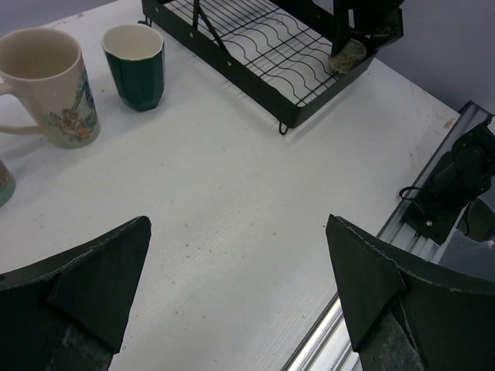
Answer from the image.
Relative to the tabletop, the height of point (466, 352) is 336 mm.
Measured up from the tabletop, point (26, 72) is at 101 mm.
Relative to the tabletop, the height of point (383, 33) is 130 mm.
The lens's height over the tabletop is 396 mm.
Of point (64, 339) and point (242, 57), point (64, 339) is higher.
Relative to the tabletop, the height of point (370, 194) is 0 mm.
